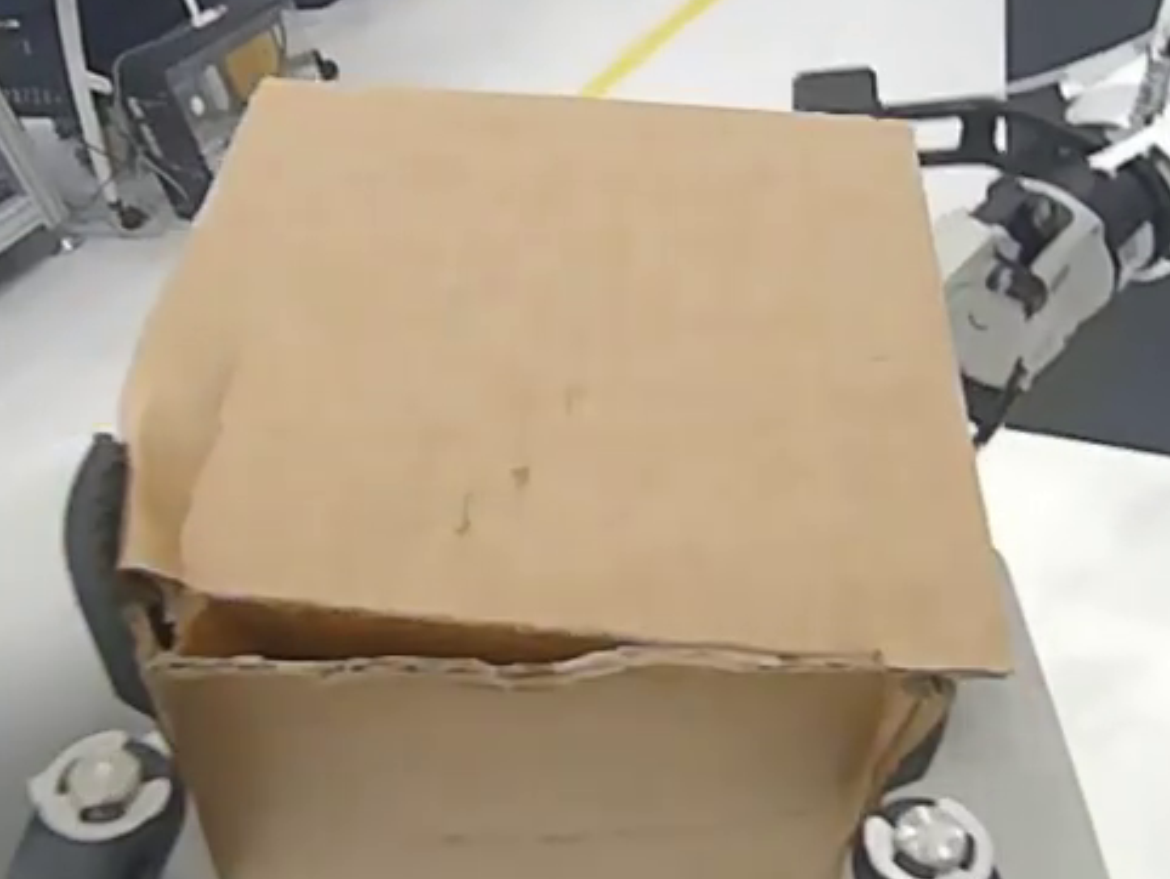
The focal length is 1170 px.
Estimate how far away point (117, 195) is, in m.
3.26
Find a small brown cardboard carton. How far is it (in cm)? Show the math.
Location: (564, 562)
Opposite edges: (127, 517), (995, 569)
Size in pixels = √((995 − 127)² + (569 − 517)²) = 870 px
Real size ≈ 7.4 cm
Distance from the camera = focal length × real size / size in pixels = 1170 × 7.4 / 870 = 10.0 cm
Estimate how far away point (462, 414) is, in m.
0.11
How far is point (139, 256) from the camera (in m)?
3.12
